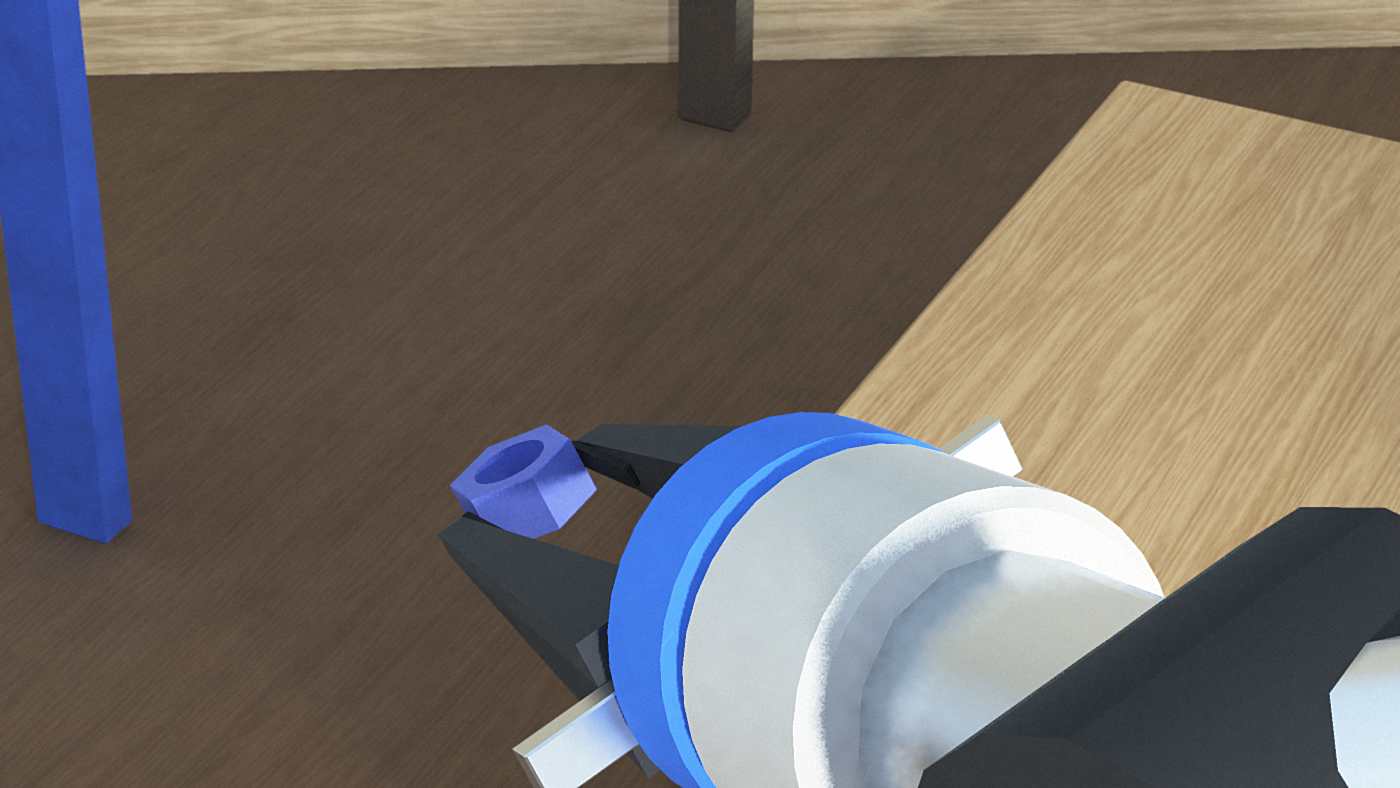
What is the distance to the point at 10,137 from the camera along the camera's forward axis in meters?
2.106

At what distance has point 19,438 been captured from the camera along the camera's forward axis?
7.799 ft

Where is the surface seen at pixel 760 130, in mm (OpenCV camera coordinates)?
(53, -230, 2799)

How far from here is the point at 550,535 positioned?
228.0 cm

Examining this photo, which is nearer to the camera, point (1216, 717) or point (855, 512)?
point (1216, 717)

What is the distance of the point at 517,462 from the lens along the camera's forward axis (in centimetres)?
71.2

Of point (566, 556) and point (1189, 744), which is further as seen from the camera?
point (566, 556)

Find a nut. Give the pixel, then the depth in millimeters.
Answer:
(526, 483), 690 millimeters

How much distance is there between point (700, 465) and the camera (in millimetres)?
575

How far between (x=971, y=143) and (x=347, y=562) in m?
0.793

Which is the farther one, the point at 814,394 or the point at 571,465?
the point at 814,394

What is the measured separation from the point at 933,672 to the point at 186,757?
1616mm

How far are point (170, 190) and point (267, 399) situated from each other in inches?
13.53

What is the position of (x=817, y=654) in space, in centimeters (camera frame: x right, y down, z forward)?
(1.9, 4.2, 51.5)

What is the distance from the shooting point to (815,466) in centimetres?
55.5

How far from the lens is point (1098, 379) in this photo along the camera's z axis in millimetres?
1667

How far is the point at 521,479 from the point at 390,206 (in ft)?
6.585

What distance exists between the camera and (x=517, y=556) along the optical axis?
0.653 metres
